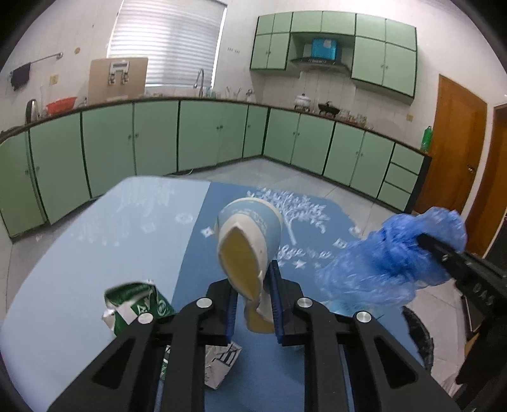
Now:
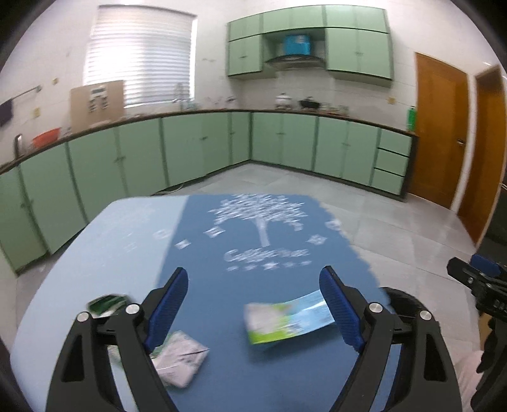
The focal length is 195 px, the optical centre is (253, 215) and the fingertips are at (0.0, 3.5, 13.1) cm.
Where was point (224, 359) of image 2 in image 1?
[255, 361]
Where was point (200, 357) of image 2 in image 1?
[233, 356]
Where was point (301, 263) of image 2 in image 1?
[327, 265]
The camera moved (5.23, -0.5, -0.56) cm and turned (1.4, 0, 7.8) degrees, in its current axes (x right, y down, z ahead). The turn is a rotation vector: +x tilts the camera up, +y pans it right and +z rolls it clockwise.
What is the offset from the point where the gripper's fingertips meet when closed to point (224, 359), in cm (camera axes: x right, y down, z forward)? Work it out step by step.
Same point in image 1: (255, 361)
Lens distortion: too large to triangulate
Depth by eye ≈ 15.7 cm
Right of the camera ≈ -3.0 cm
Down from the camera ≈ 14.6 cm
Offset = (right, down, depth) - fingertips = (-3.0, 14.6, 15.7) - (0.0, 3.5, 13.1) = (-3.0, 11.1, 2.6) cm
Between the fingers? no
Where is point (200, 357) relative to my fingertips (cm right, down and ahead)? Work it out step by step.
Same point in image 1: (233, 356)
Lens distortion: too large to triangulate
Depth by eye ≈ 14.3 cm
Right of the camera ≈ -5.1 cm
Down from the camera ≈ 13.4 cm
Offset = (right, down, depth) - fingertips = (-5.1, 13.4, 14.3) - (0.0, 3.5, 13.1) = (-5.1, 9.9, 1.2) cm
Between the fingers? no
